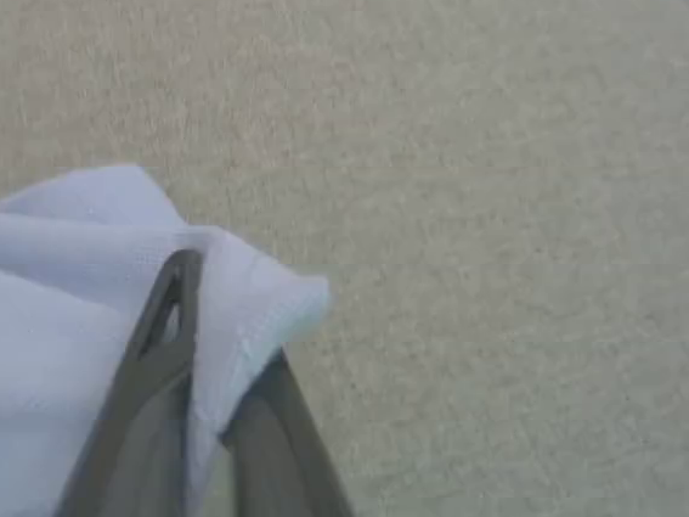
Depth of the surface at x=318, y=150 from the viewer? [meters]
Somewhere near 0.182 meters.
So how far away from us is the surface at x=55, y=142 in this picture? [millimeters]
I'd say 164 millimeters.
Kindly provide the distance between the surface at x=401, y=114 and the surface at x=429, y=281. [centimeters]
5.5 centimeters
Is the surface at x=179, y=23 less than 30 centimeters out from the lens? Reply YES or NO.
YES.
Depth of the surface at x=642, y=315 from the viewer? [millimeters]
Depth: 184 millimeters.
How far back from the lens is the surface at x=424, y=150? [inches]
That's 7.5 inches.
